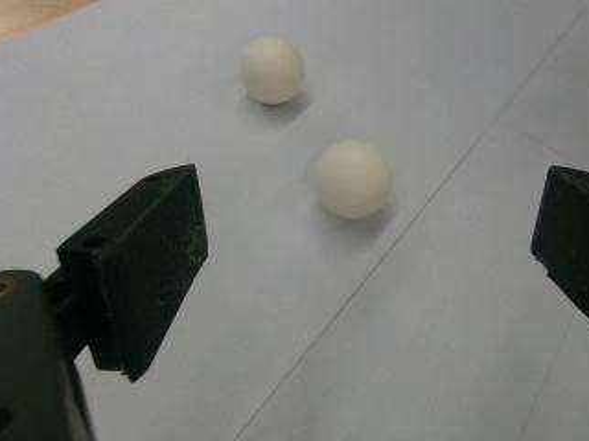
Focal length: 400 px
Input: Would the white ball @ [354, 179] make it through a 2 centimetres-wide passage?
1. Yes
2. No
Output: 2
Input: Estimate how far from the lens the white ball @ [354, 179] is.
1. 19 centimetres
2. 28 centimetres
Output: 1
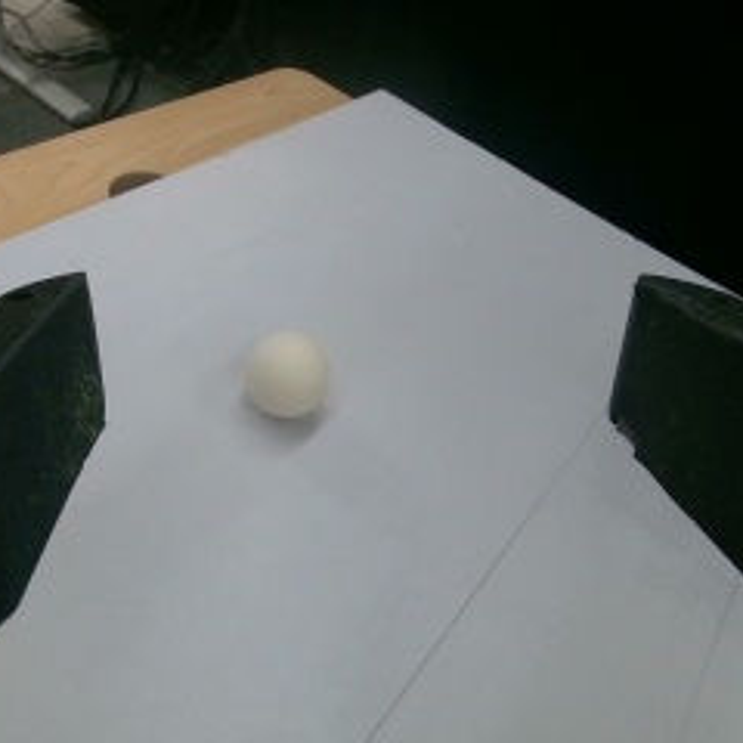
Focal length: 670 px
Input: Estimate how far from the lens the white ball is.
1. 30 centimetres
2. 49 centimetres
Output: 1
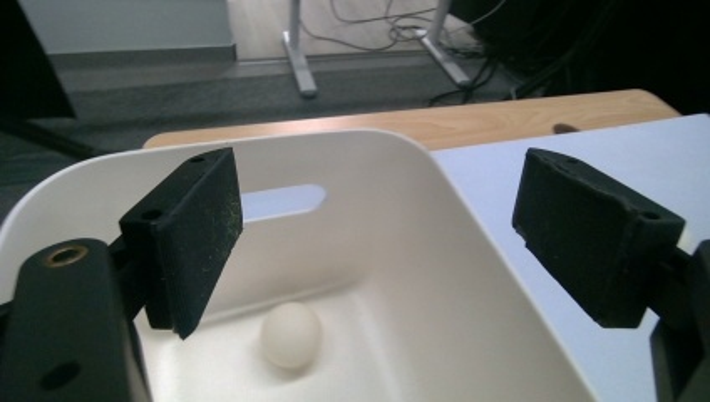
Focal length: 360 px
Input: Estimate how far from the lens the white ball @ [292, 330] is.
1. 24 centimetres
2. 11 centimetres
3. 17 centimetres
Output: 1
